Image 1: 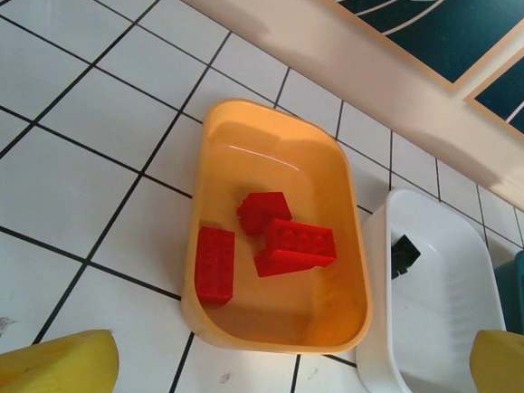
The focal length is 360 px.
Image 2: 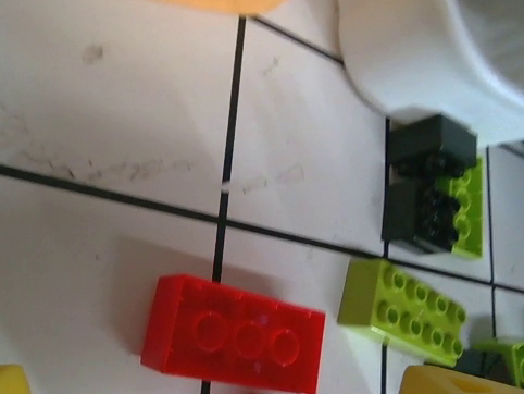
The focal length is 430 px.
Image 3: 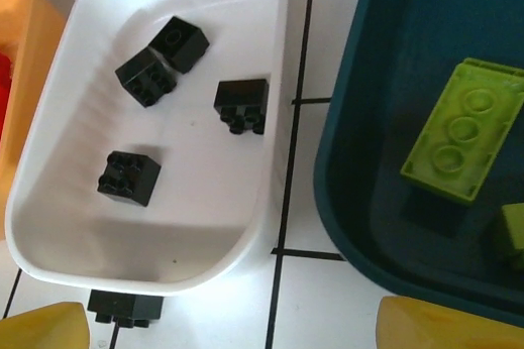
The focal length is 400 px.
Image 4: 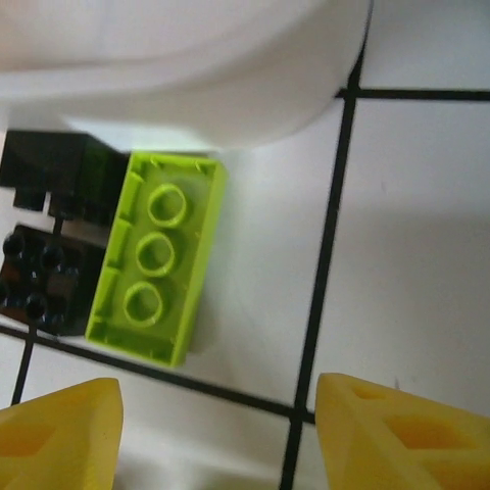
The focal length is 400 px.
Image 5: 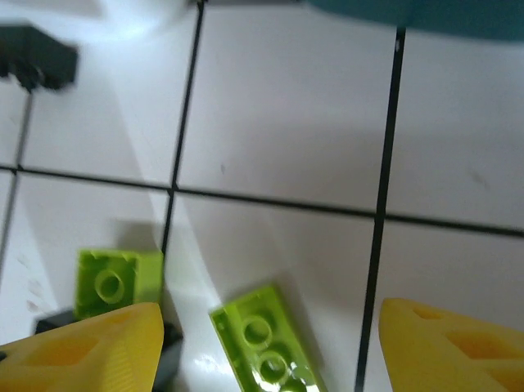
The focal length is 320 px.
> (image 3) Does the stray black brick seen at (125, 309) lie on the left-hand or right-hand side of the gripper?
left
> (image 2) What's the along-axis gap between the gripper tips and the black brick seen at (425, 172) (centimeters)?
roughly 14.3cm
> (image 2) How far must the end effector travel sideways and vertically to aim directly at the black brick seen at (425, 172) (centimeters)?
11.1cm right and 0.0cm up
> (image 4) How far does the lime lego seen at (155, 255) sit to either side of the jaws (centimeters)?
1.9cm left
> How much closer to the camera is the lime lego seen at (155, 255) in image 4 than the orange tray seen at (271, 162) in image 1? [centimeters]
29.6cm
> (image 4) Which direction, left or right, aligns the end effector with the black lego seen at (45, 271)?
left
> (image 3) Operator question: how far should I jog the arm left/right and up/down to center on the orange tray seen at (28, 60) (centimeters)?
14.8cm left and 1.6cm up
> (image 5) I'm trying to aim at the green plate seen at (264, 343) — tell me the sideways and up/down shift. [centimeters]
0.1cm left and 4.1cm down
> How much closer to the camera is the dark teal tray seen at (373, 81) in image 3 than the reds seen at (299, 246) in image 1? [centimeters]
9.8cm
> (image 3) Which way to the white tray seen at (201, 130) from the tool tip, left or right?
left
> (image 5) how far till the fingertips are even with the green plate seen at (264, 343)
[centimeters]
roughly 2.5cm
